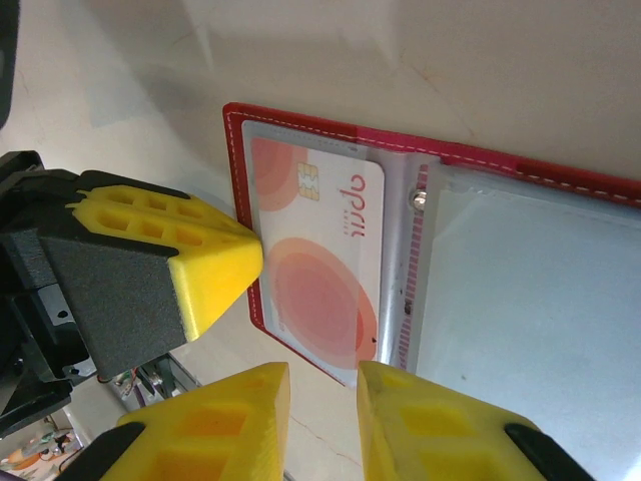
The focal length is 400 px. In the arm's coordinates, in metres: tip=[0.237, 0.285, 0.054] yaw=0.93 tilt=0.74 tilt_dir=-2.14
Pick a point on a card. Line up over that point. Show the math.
Card: pixel (318, 225)
Spot straight below the gripper: (398, 315)
Offset right in the picture ~ -0.032 m
Offset up in the picture ~ 0.019 m
Picture right, in the arm's axes = (cos(yaw), sin(yaw)) = (cos(0.93), sin(0.93)) = (0.598, 0.802)
Picture up, in the arm's axes = (-sin(yaw), cos(yaw)) = (-0.802, 0.598)
Move = offset right * picture right + offset up * picture up = -0.032 * (0.598, 0.802) + 0.019 * (-0.802, 0.598) = (-0.034, -0.014) m
Target = tip + move = (0.237, 0.285) + (-0.034, -0.014) = (0.203, 0.271) m
Distance to move = sqrt((-0.034)**2 + (-0.014)**2) = 0.037 m
Lined up before moving (within 0.02 m)? 0.037 >= 0.02, so no
